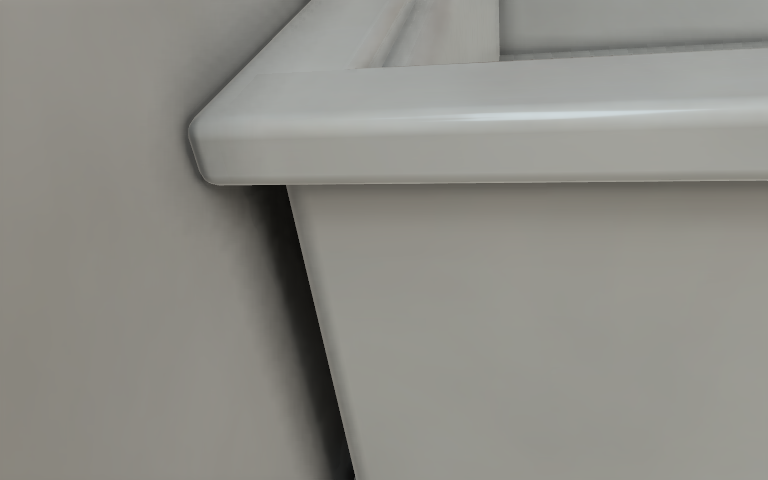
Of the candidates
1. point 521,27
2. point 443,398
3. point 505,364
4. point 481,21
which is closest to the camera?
point 505,364

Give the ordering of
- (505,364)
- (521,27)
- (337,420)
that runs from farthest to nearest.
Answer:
(521,27), (337,420), (505,364)

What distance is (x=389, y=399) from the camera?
45.8 cm

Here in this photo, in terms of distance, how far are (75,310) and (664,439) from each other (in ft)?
1.23

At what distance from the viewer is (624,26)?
1292 mm

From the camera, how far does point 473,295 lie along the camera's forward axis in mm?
387

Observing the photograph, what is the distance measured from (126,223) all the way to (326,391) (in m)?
0.32

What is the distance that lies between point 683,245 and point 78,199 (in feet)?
0.97

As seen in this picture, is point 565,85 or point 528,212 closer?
point 565,85

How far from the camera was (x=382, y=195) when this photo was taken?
1.171 ft

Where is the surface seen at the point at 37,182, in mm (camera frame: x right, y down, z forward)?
(-125, -21, 230)

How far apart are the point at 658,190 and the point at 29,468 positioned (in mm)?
303

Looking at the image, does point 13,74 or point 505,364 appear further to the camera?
point 505,364

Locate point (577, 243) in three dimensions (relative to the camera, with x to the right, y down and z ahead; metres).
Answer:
(0.107, 0.002, 0.351)

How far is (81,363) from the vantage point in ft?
0.83

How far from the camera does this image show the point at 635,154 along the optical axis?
0.28 m

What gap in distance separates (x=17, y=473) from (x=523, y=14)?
1292mm

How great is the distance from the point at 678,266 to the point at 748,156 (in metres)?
0.09

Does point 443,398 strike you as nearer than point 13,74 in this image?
No

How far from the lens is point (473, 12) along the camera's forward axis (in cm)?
72.6

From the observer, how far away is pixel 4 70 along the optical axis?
215 mm

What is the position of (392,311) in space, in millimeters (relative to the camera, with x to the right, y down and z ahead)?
(5, 46, 407)

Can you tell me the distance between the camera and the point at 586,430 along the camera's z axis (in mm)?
438
